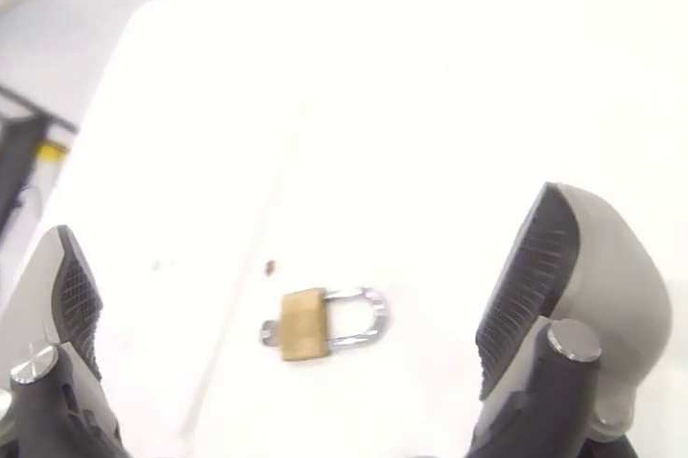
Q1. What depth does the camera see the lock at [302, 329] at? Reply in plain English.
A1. In camera coordinates, the lock at [302, 329] has a depth of 11.8 inches.

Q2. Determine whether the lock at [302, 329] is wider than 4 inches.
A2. no

